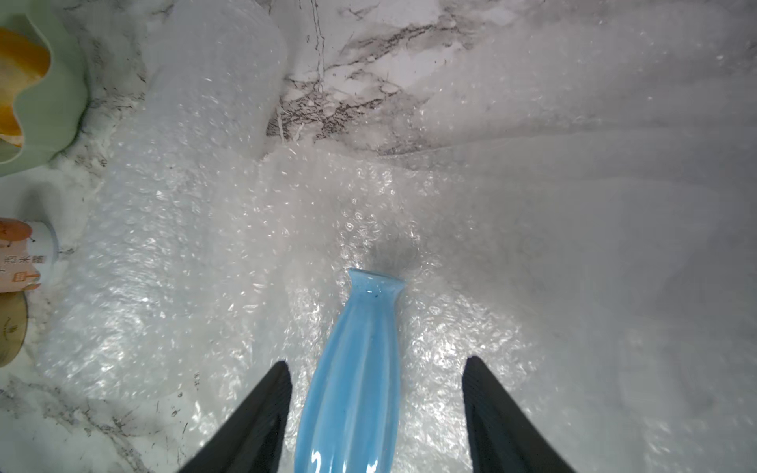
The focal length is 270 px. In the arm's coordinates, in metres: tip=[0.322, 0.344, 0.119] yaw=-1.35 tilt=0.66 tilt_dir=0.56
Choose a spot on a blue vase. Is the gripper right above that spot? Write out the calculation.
Blue vase: pixel (351, 412)
Going straight down, the gripper lands at: (393, 344)
Gap right in the picture ~ -0.015 m
Gap up in the picture ~ -0.023 m
Picture right, in the arm's axes = (cos(yaw), sin(yaw)) = (cos(-1.35), sin(-1.35)) = (0.219, -0.976)
Picture up, in the arm's axes = (-sin(yaw), cos(yaw)) = (0.976, 0.219)
Move = gap right * picture right + gap up * picture up = -0.015 * (0.219, -0.976) + (-0.023) * (0.976, 0.219) = (-0.026, 0.010) m
New position = tip + move = (0.322, 0.344) + (-0.026, 0.010) = (0.296, 0.354) m
Length of the move = sqrt((-0.026)**2 + 0.010**2) = 0.028 m
Lined up (within 0.02 m)? 0.028 >= 0.02, so no
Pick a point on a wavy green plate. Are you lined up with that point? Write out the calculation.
Wavy green plate: pixel (61, 104)
Going straight down, the gripper lands at: (393, 344)
Gap right in the picture ~ -0.334 m
Gap up in the picture ~ 0.189 m
Picture right, in the arm's axes = (cos(yaw), sin(yaw)) = (cos(-1.35), sin(-1.35)) = (0.219, -0.976)
Picture up, in the arm's axes = (-sin(yaw), cos(yaw)) = (0.976, 0.219)
Move = gap right * picture right + gap up * picture up = -0.334 * (0.219, -0.976) + 0.189 * (0.976, 0.219) = (0.111, 0.367) m
New position = tip + move = (0.322, 0.344) + (0.111, 0.367) = (0.433, 0.711) m
Length of the move = sqrt(0.111**2 + 0.367**2) = 0.383 m
Lined up (within 0.02 m)? 0.383 >= 0.02, so no
